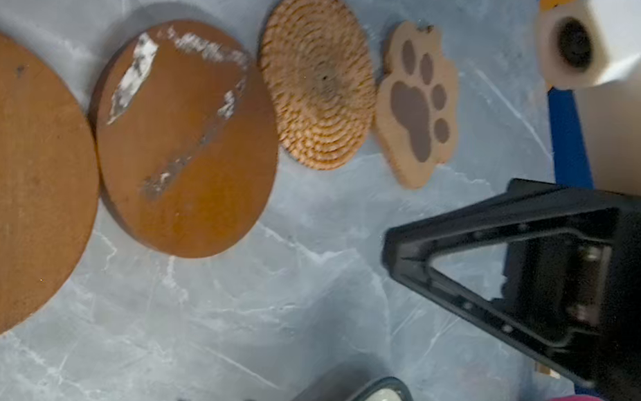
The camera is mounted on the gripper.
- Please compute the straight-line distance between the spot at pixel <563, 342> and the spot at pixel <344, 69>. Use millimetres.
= 190
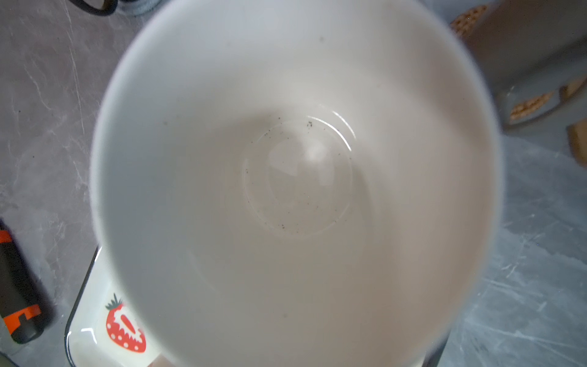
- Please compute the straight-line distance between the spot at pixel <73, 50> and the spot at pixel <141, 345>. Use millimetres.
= 370
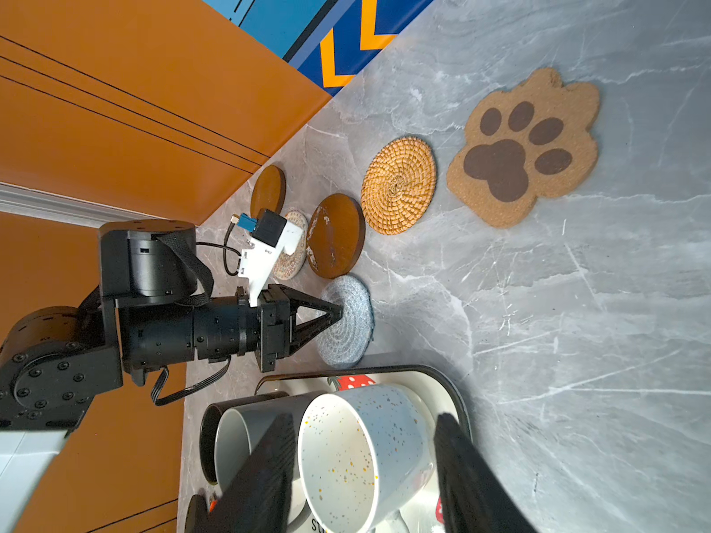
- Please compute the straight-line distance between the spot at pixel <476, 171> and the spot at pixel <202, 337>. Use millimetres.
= 293
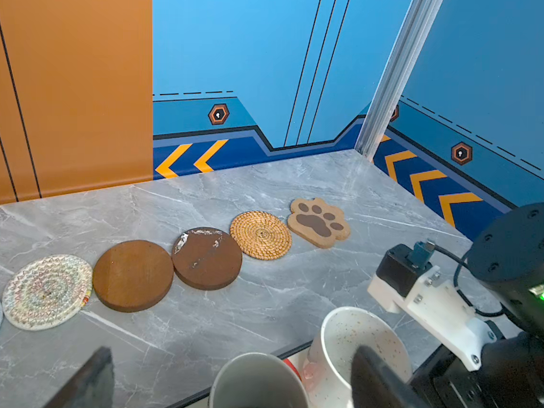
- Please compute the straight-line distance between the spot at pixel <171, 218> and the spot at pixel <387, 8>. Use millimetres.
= 620
